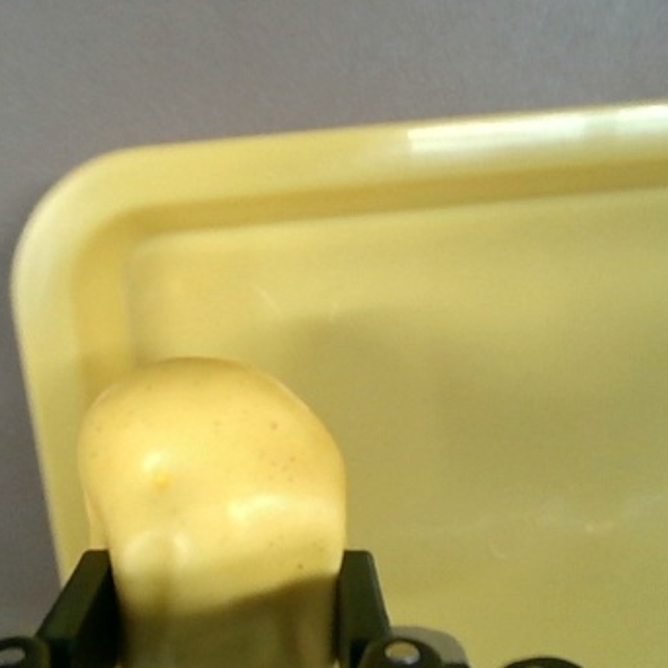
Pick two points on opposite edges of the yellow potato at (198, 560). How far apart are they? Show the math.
Physical size ~ 4.4 cm
Edges: (114, 575), (347, 535)
Size in the image = sqrt((347 - 114)**2 + (575 - 535)**2) = 236 px
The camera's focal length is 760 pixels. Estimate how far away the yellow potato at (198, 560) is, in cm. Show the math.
Depth = focal length * physical size / size in the image = 760 * 4.4 / 236 = 14.2 cm
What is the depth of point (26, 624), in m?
0.23
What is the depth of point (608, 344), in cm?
22.0
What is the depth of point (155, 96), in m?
0.20
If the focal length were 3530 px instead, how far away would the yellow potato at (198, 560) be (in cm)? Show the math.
Depth = focal length * physical size / size in the image = 3530 * 4.4 / 236 = 65.8 cm
